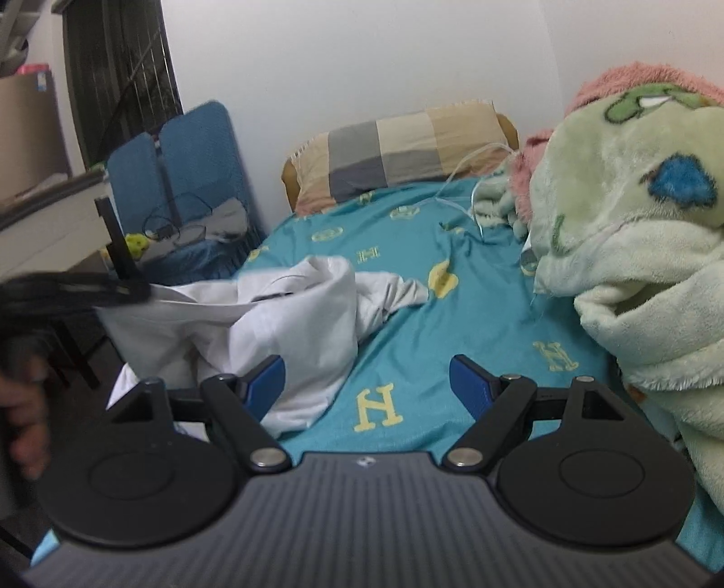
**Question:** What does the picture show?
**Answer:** A black gripper faces a bed with a teal sheet, a crumpled white cloth, a checked pillow and a heap of plush blankets, with blue chairs behind and a blurred hand at the left.

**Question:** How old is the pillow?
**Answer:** Can't tell from the photo.

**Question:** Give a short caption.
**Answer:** A gripper's view of an unmade bed with rumpled cloth and blankets.

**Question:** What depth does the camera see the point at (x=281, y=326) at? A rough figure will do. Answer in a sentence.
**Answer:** The depth at the point at (x=281, y=326) is 283 millimeters.

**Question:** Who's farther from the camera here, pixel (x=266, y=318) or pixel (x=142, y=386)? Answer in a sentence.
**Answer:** From the camera's viewpoint, the farther of pixel (x=266, y=318) and pixel (x=142, y=386) is pixel (x=266, y=318).

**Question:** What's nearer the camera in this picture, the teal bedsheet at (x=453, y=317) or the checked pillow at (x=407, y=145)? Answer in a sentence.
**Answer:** Of the teal bedsheet at (x=453, y=317) and the checked pillow at (x=407, y=145), the shallower in depth is the teal bedsheet.

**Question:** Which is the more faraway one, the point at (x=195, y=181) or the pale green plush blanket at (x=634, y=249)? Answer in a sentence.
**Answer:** When the point at (x=195, y=181) and the pale green plush blanket at (x=634, y=249) are compared by camera distance, the farther is the point at (x=195, y=181).

